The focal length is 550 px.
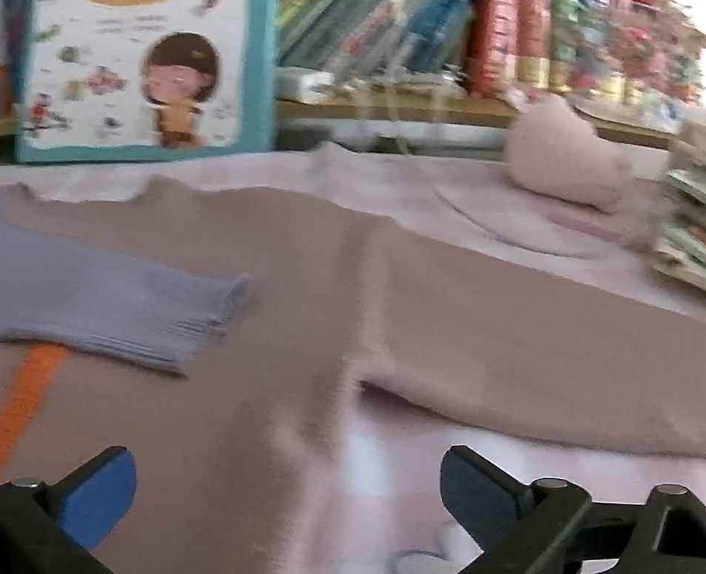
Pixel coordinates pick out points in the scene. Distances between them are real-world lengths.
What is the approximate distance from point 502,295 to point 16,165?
45.8 cm

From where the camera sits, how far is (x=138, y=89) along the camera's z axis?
0.445m

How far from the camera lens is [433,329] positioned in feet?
0.833

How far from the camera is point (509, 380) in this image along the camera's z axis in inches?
8.99

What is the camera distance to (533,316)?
0.905 feet

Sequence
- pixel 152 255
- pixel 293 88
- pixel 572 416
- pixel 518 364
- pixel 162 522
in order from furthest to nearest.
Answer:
1. pixel 293 88
2. pixel 152 255
3. pixel 518 364
4. pixel 572 416
5. pixel 162 522

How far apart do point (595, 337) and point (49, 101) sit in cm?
48.9

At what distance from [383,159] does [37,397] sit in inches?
13.95

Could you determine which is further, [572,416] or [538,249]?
[538,249]

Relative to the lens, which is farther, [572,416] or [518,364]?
[518,364]

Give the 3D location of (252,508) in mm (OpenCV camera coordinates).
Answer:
(-31, 70, 162)

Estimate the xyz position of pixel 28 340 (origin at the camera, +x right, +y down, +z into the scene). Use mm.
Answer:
(-144, 23, 215)

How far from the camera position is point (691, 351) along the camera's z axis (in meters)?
0.257

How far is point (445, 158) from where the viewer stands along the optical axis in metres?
0.493

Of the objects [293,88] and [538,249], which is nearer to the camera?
[538,249]

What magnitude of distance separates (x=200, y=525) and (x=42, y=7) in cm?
50.7

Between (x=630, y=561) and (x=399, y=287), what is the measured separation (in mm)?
219

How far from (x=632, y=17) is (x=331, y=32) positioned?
33.1 centimetres

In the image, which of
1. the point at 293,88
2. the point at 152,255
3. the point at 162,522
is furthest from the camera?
the point at 293,88

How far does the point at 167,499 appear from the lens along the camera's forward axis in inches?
6.37

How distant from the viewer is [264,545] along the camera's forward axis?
0.151 m

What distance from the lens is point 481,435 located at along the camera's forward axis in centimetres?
20.7

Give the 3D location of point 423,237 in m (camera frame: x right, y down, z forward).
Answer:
(0.042, -0.030, 0.327)
